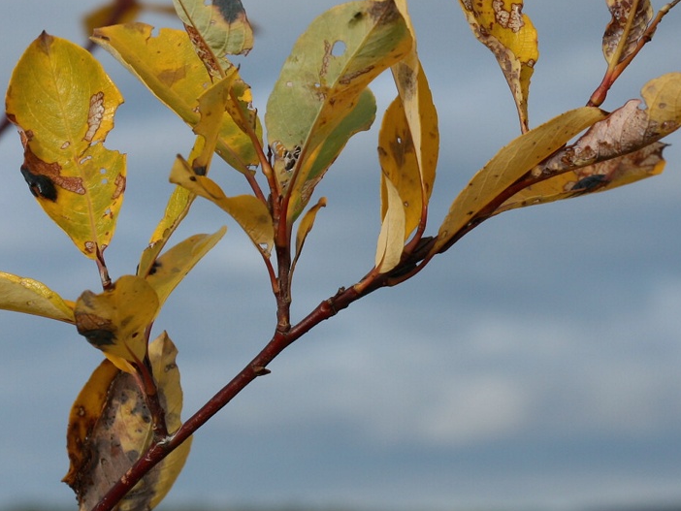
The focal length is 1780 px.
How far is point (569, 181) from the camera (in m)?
0.329
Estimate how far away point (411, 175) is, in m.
0.327
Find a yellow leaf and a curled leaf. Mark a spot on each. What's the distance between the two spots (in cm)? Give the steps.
Yellow leaf: at (404, 69), depth ≈ 32.1 cm
Curled leaf: at (69, 139), depth ≈ 33.4 cm
Offset across the image ≈ 6.3 cm
Depth offset = 33.4 - 32.1 = 1.3 cm
Distance = √(offset across the image² + depth offset²) = √(6.3² + 1.3²) = 6.4 cm
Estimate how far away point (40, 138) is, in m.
0.333
